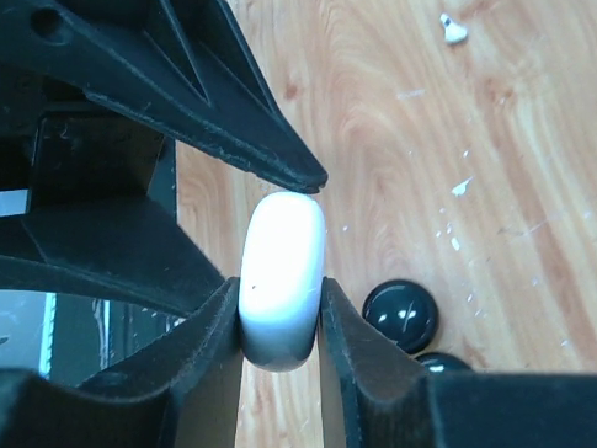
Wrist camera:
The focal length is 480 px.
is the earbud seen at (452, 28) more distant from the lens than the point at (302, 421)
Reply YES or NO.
YES

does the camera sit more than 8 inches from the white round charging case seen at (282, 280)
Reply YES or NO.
NO

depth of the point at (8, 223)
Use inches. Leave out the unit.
6.6

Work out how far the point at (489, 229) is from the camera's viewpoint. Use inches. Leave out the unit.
12.6

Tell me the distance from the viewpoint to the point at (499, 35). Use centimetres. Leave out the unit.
37.8

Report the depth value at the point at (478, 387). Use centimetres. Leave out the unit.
3.3

